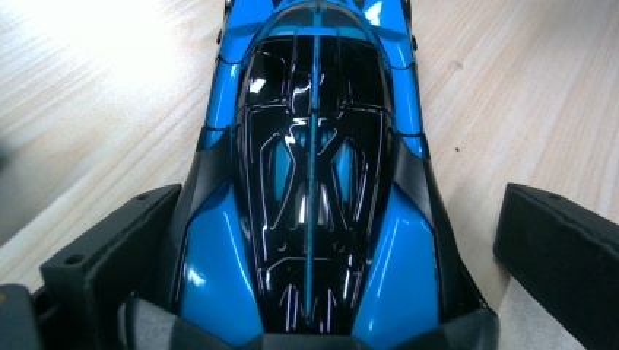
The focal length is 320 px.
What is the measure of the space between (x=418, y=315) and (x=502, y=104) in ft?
0.331

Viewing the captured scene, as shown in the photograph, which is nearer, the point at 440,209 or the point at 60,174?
the point at 440,209

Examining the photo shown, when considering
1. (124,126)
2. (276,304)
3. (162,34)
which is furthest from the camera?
(162,34)

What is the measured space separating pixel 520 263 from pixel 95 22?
0.187 metres

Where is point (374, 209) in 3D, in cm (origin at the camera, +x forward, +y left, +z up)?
(6.9, -1.4, -0.7)

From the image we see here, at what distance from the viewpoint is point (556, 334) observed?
0.290ft

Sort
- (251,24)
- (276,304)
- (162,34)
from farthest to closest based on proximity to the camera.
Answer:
(162,34) > (251,24) > (276,304)

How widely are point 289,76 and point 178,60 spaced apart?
0.257 ft

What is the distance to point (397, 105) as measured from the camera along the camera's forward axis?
8.5 cm

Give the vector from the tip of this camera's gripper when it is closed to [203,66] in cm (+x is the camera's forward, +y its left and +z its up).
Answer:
(1.8, 5.4, 5.3)

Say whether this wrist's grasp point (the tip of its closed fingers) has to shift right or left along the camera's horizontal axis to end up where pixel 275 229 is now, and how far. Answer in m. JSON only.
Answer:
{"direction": "left", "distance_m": 0.017}

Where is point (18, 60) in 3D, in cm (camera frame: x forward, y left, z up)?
(13.2, 12.2, 4.8)

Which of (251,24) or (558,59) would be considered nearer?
(251,24)

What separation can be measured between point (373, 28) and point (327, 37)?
22 mm

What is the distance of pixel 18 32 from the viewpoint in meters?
0.139

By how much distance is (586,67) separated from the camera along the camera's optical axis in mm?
134

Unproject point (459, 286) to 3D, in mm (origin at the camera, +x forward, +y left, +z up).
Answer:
(66, -31, -23)

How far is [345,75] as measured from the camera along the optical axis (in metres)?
0.079

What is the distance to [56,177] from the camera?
0.354 feet

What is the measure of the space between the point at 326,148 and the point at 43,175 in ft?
0.337

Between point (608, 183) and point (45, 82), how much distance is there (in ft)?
0.705

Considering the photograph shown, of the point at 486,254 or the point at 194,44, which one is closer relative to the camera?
the point at 486,254

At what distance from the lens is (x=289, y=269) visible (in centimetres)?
6.3

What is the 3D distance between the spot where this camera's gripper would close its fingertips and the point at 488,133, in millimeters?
62

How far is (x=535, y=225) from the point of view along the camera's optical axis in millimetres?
72

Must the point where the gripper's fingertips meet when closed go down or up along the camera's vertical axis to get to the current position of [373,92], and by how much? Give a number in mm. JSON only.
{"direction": "up", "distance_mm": 28}

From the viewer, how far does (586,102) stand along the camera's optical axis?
0.126 metres
